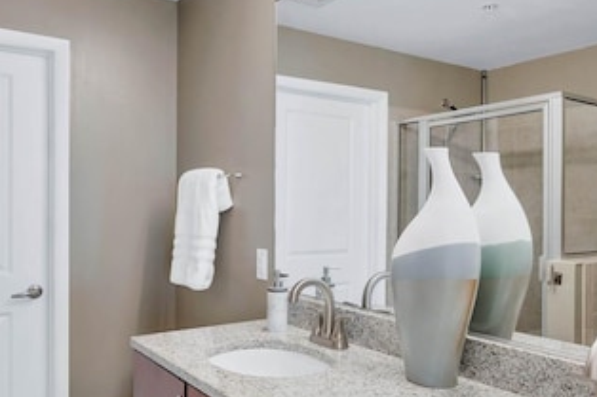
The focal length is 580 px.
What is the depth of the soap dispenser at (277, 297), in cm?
196.3
